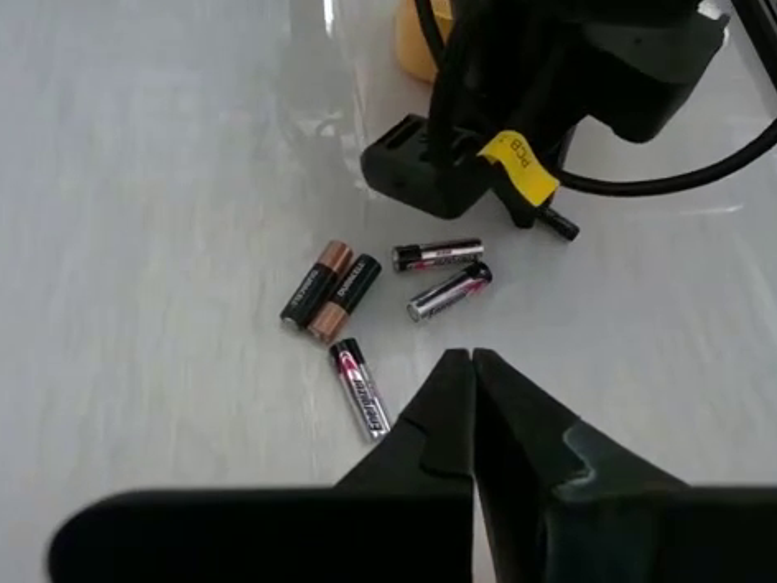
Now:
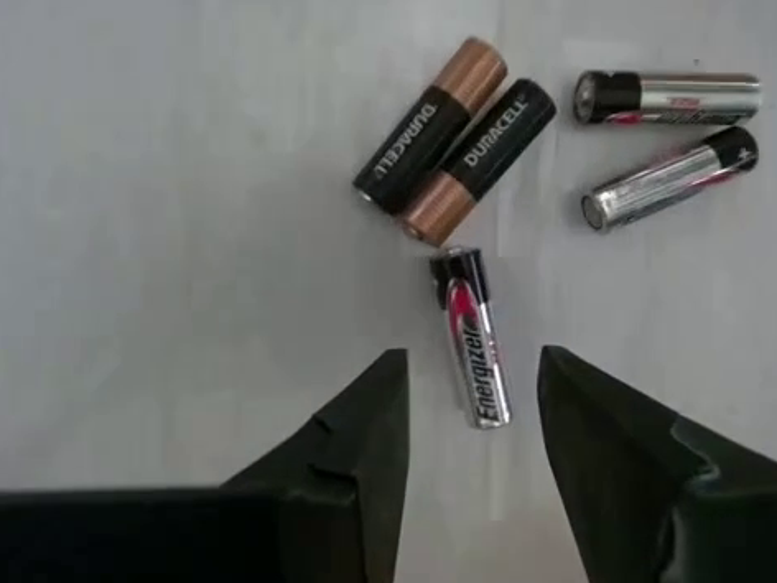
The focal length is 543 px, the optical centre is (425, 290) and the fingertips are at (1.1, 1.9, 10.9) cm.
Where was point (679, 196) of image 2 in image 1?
[456, 298]
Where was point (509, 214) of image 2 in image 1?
[367, 319]
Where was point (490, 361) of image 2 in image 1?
[371, 395]
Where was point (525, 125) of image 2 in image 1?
[366, 274]
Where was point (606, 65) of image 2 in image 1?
[404, 244]
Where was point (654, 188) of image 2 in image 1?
[440, 295]
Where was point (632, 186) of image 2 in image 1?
[429, 295]
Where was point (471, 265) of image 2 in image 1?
[351, 345]
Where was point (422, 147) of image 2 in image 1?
[314, 290]
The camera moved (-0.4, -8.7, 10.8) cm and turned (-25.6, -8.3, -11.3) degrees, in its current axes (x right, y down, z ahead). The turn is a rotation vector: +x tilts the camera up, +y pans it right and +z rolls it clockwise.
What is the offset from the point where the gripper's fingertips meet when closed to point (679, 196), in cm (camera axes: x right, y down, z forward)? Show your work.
Match in image 1: (456, 298)
Lens distortion: small
With the camera's turn undone = (456, 298) rotated by (25.6, 8.3, 11.3) degrees = (568, 54)
Disparity in y = 54 - 196 = -142 px
Pixels from centre = 54 - 290 = -236 px
Depth = (focal length × move down - pixels from centre × move ahead) / disparity = (543 × (-8.7) - (-236) × 10.8) / (-142) = (-4724.1 - (-2548.8)) / (-142) = -2175.3 / (-142) = 15.3 cm
Right of the camera = (x - centre x) × depth / focal length = (679 - 425) × 15.3 / 543 = 7.2 cm
Down from the camera = (y - centre y) × depth / focal length = (196 - 290) × 15.3 / 543 = -2.6 cm
Offset = (right, down, depth) - fingertips = (7.2, -2.6, 15.3) - (1.1, 1.9, 10.9) = (6.1, -4.5, 4.4) cm
Between the fingers? no
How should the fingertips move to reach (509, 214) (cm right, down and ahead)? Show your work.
Match in image 1: (367, 319)
Lens distortion: small
With the camera's turn undone = (367, 319) rotated by (25.6, 8.3, 11.3) degrees = (466, 61)
Disparity in y = 61 - 214 = -153 px
Pixels from centre = 61 - 290 = -229 px
Depth = (focal length × move down - pixels from centre × move ahead) / disparity = (543 × (-8.7) - (-229) × 10.8) / (-153) = (-4724.1 - (-2473.2)) / (-153) = -2250.9 / (-153) = 14.7 cm
Right of the camera = (x - centre x) × depth / focal length = (509 - 425) × 14.7 / 543 = 2.3 cm
Down from the camera = (y - centre y) × depth / focal length = (214 - 290) × 14.7 / 543 = -2.1 cm
Offset = (right, down, depth) - fingertips = (2.3, -2.1, 14.7) - (1.1, 1.9, 10.9) = (1.2, -4.0, 3.8) cm
Between the fingers? no
